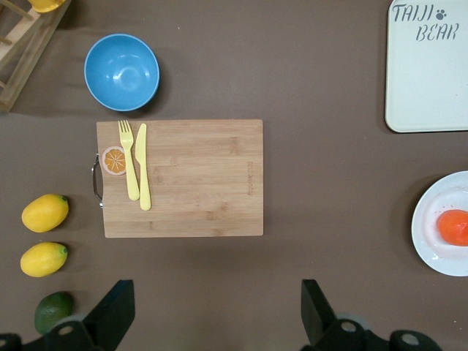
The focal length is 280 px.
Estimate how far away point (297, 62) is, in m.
0.556
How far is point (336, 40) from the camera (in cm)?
55.3
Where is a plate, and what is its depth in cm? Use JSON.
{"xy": [447, 194], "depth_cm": 58.7}
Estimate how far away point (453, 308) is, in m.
0.628
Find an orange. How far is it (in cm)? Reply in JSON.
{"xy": [112, 156], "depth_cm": 55.9}
